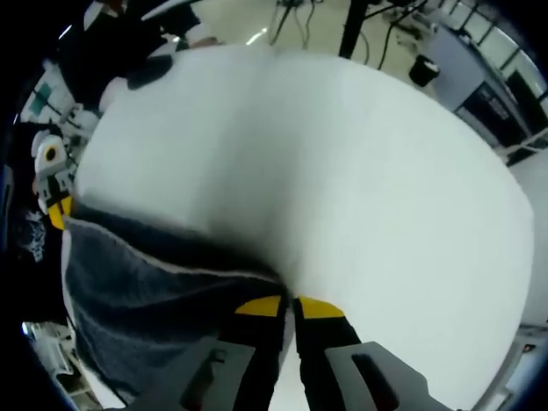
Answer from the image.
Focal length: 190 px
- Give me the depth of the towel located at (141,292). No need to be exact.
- 0.13 meters
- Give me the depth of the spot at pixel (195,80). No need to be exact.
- 0.19 meters
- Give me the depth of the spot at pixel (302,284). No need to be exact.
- 0.13 meters
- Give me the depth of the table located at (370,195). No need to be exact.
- 0.15 meters
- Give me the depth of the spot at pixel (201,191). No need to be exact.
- 0.16 meters
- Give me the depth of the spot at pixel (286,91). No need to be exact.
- 0.18 meters
